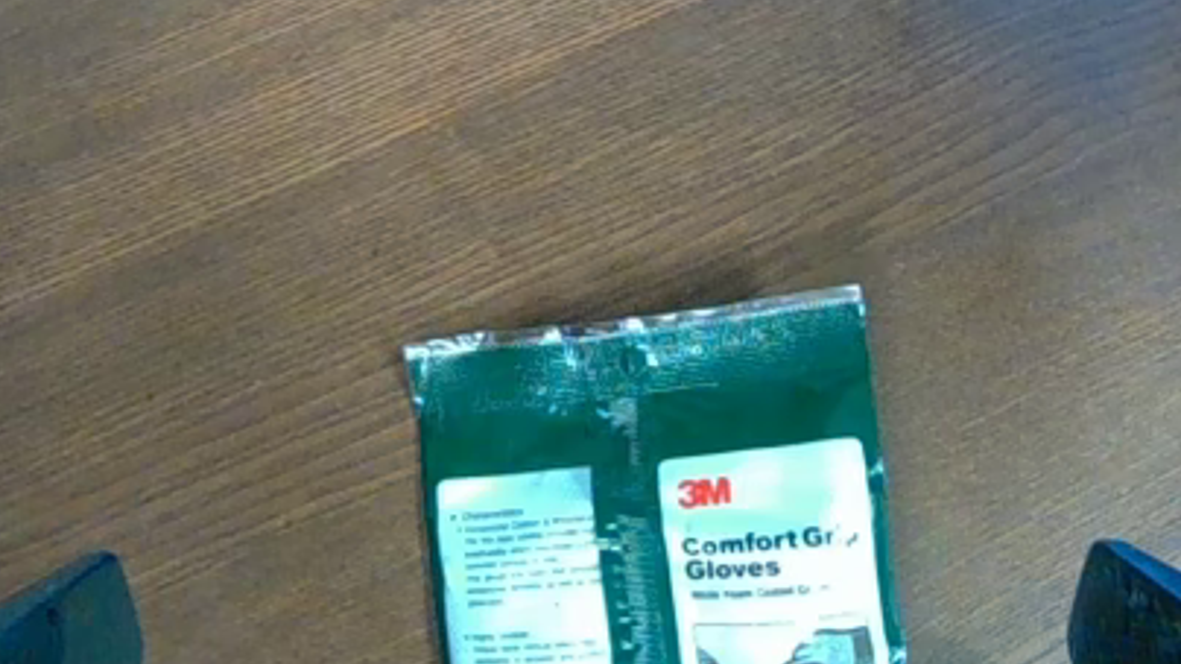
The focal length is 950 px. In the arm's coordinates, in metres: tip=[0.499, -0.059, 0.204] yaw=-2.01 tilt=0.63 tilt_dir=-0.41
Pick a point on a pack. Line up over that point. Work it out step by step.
Pack: at (667, 542)
Where the gripper would land: (619, 489)
Error right in the picture ≈ 0.015 m
Error up in the picture ≈ -0.015 m
Picture right, in the arm's axes = (cos(yaw), sin(yaw)) = (cos(-2.01), sin(-2.01)) = (-0.425, -0.905)
Picture up, in the arm's axes = (-sin(yaw), cos(yaw)) = (0.905, -0.425)
Move = error right × picture right + error up × picture up = 0.015 × (-0.425, -0.905) + (-0.015) × (0.905, -0.425) = (-0.020, -0.007) m
New position = tip + move = (0.499, -0.059) + (-0.020, -0.007) = (0.479, -0.066) m
Distance to move = √((-0.020)² + (-0.007)²) = 0.021 m
Lined up before the move (within 0.02 m)? 0.021 ≥ 0.02, so no
